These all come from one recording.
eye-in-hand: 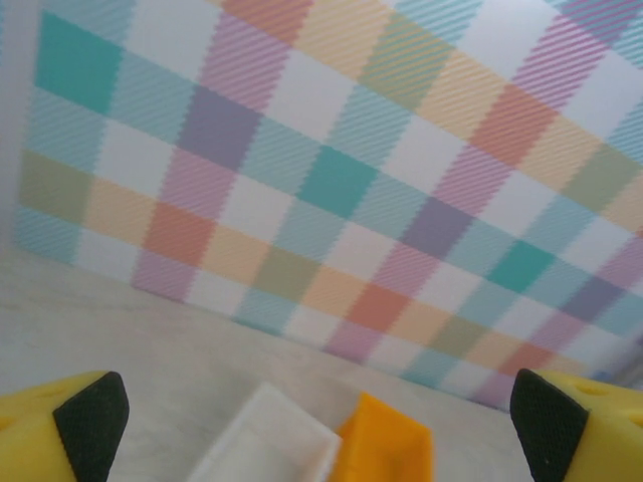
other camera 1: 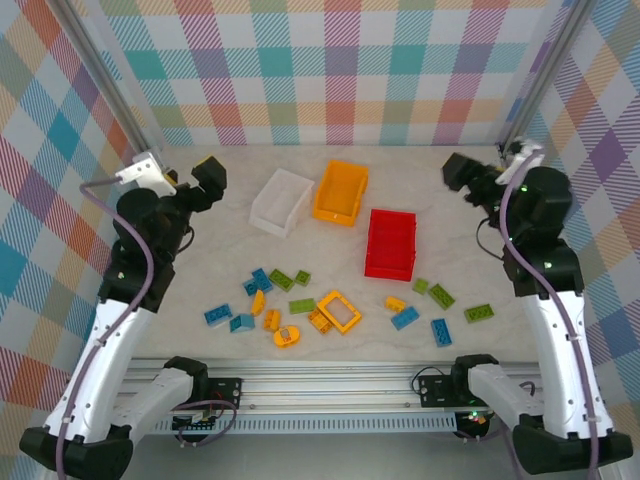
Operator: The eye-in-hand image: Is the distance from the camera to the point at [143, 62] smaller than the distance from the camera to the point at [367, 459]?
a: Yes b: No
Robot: a
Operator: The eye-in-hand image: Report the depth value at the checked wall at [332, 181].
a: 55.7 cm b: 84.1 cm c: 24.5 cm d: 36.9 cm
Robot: a
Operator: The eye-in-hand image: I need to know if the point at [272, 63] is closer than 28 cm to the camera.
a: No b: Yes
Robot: a
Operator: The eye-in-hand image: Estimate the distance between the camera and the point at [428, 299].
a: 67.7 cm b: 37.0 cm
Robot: a
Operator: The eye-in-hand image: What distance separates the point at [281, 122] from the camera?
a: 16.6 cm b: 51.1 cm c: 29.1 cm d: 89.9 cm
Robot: b
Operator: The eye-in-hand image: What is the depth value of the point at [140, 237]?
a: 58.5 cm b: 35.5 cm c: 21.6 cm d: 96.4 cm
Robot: a
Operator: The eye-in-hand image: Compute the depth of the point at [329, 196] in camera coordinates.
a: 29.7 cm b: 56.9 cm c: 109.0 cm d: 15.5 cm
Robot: b
